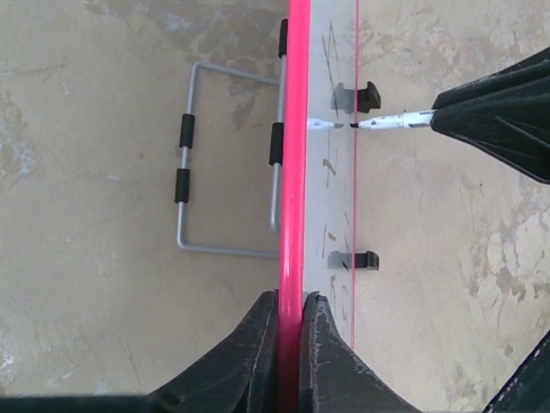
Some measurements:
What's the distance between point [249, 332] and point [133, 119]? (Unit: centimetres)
around 30.8 cm
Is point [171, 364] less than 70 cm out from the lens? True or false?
true
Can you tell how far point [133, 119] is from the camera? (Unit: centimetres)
around 38.2 cm
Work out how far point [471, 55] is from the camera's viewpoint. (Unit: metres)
around 0.529 m
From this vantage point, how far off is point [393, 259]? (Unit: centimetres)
around 45.1 cm
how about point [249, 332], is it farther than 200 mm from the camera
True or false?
false
